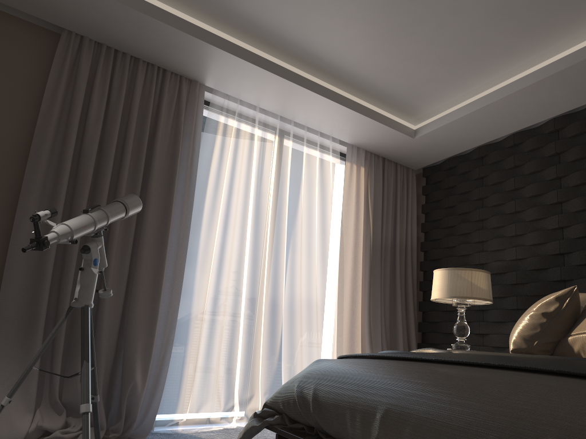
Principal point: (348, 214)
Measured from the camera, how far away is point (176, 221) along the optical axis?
3.52 meters

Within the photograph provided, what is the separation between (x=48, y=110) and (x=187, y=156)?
2.97ft

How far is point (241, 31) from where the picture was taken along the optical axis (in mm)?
3470

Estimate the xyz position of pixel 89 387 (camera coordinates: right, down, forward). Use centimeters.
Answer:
(-119, 80, 232)

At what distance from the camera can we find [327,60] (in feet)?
12.3

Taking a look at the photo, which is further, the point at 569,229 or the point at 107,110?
the point at 569,229

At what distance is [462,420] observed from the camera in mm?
1417

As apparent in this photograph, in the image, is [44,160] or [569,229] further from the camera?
[569,229]

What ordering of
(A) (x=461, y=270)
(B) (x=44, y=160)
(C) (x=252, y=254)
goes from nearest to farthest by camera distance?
(B) (x=44, y=160) < (A) (x=461, y=270) < (C) (x=252, y=254)

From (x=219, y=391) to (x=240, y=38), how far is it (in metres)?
2.54

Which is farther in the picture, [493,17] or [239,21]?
[239,21]

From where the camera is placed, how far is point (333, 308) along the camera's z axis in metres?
4.44

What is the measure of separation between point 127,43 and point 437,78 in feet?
7.35

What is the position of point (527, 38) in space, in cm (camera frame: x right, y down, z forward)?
(119, -117, 333)

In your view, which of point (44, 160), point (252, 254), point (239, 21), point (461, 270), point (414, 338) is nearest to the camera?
point (44, 160)

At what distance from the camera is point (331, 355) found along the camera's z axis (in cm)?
436

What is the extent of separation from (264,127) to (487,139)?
198 cm

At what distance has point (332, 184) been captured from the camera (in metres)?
4.68

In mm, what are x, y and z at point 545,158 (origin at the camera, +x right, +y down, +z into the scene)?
(1577, -447, 4023)

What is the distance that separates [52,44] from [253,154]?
5.02 feet

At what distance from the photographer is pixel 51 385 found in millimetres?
2848

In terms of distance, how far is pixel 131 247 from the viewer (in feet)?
10.7

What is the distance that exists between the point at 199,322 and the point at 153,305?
0.42 m
